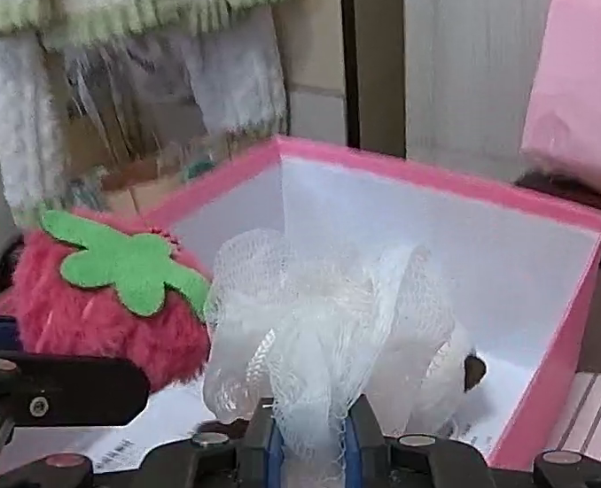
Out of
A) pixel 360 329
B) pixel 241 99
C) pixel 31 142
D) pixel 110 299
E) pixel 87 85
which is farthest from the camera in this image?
pixel 87 85

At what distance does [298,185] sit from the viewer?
0.408 metres

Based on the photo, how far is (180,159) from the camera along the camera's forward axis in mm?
1265

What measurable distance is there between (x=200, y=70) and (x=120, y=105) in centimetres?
44.7

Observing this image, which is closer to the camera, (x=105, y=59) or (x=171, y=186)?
(x=171, y=186)

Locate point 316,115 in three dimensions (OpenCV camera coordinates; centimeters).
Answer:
(3.3, -25.8, 131.9)

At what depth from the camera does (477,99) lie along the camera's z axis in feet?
3.293

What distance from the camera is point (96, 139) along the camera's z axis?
1.528 m

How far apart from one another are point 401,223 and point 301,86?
988 millimetres

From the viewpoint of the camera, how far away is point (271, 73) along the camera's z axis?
1.283 m

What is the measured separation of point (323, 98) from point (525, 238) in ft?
3.316

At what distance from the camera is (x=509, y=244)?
0.337 meters

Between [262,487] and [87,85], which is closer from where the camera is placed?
[262,487]

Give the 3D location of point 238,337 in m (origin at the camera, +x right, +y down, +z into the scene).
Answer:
(-0.014, 0.021, 0.146)

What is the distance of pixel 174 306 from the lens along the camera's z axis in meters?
0.183

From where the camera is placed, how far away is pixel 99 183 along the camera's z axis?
1257 mm

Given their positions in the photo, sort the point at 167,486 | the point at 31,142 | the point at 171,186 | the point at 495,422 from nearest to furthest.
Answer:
the point at 167,486
the point at 495,422
the point at 31,142
the point at 171,186

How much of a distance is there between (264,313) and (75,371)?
47 mm

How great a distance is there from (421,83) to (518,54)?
0.172 m

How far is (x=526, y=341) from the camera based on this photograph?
0.357 m

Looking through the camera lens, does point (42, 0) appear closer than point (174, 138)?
Yes

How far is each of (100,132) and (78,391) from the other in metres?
1.495

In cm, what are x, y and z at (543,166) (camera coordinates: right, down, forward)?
(32.6, -10.5, 84.7)
